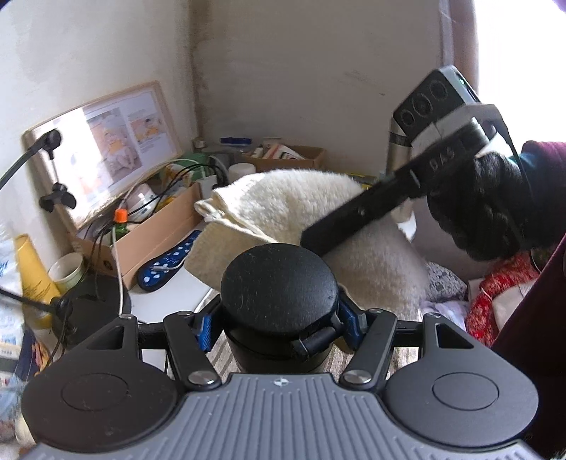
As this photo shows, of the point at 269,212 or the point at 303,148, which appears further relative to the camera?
the point at 303,148

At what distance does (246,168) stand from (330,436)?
23.93 inches

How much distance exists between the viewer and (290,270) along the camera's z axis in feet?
0.40

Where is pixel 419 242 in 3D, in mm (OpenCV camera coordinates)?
(404, 20, 698)

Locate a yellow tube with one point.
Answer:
[34, 272]

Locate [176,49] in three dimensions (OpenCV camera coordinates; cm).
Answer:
(-30.0, -53.8, 58.2)

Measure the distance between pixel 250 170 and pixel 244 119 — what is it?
0.21 m

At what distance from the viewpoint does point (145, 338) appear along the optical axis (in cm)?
8.9

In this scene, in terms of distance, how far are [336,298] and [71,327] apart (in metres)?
0.39

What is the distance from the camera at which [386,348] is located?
0.07 metres

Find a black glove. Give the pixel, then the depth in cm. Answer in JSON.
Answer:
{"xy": [485, 205], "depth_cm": 15.6}

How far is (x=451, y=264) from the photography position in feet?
2.26

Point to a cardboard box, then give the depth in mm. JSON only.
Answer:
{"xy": [159, 230], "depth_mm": 468}

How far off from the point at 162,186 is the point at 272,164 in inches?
10.81

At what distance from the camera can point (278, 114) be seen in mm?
675

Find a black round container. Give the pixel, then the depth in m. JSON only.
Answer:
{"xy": [278, 280], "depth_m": 0.119}

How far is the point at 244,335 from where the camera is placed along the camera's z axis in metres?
0.11

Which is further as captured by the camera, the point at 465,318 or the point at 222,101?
the point at 222,101

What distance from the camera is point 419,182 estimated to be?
12.4cm

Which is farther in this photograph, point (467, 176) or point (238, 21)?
point (238, 21)

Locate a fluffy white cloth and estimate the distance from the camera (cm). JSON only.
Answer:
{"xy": [301, 209], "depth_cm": 16.1}

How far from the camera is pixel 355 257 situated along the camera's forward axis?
5.94 inches
